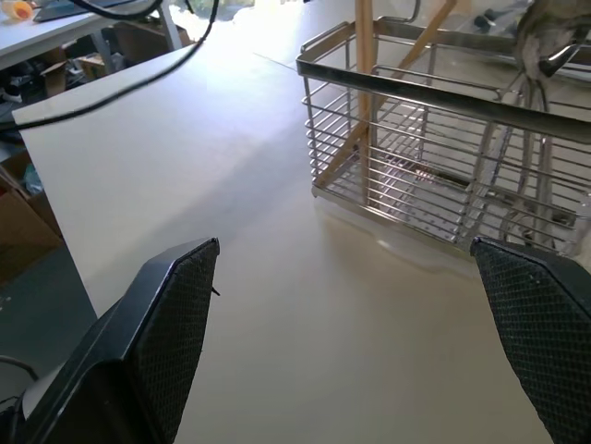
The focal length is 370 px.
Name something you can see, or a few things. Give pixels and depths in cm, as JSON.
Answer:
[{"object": "metal spoon", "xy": [546, 42], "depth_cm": 19.5}]

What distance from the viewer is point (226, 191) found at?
391 mm

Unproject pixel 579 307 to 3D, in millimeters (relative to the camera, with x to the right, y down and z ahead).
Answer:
(50, 15, 63)

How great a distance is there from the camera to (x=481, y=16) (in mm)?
556

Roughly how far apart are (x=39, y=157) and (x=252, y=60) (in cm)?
36.6

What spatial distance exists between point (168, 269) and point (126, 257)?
0.980ft

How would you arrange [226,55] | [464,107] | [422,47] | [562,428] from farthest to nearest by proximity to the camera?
1. [226,55]
2. [422,47]
3. [464,107]
4. [562,428]

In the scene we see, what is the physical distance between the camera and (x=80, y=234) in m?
0.37

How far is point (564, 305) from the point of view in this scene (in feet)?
0.21

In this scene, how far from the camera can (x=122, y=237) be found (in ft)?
1.19

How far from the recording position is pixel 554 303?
6.8 centimetres

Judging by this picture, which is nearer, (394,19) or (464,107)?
(464,107)

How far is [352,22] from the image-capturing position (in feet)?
0.97

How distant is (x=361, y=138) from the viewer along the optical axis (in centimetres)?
31.4

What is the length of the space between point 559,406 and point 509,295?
0.02 meters

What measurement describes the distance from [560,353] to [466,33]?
0.24 meters

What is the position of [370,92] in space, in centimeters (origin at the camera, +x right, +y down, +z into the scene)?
(4.9, -7.8, 21.9)

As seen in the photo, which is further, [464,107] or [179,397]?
[464,107]
